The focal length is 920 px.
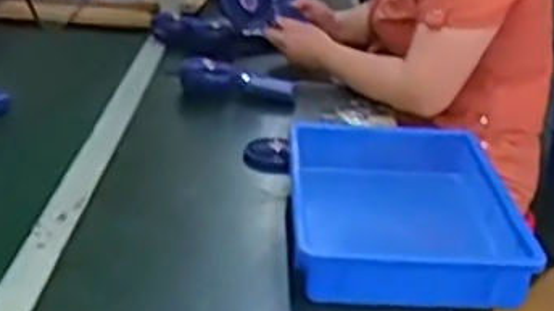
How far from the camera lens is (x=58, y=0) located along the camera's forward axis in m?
1.923

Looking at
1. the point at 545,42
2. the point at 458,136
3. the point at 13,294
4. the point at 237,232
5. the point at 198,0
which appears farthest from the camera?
the point at 198,0

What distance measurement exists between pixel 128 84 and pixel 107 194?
1.301ft

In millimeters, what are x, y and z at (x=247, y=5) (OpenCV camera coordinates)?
(-49, -249, 1544)

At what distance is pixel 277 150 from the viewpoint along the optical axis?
3.951ft

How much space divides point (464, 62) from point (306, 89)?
24.8 cm

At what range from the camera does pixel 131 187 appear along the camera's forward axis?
1.111m

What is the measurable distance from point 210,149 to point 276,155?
0.423ft

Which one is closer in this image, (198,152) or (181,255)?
(181,255)

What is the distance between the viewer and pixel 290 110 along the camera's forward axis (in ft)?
4.563

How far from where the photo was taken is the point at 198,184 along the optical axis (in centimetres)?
115.1

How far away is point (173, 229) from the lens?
102.2 cm

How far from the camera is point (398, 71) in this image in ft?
4.720

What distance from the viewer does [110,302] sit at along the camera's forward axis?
34.26 inches

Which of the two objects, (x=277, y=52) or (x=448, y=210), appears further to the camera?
(x=277, y=52)

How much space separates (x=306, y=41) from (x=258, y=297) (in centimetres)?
73.3

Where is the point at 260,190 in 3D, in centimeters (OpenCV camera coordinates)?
(-2.0, 4.2, 110.2)

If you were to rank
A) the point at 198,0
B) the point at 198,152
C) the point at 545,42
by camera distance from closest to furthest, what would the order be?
the point at 198,152 → the point at 545,42 → the point at 198,0

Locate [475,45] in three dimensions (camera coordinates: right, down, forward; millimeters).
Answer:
(297, -164, 1358)

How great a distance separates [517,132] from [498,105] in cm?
6.0

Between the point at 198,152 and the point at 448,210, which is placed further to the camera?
the point at 198,152

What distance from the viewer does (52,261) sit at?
933 mm

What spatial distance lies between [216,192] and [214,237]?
5.41 inches
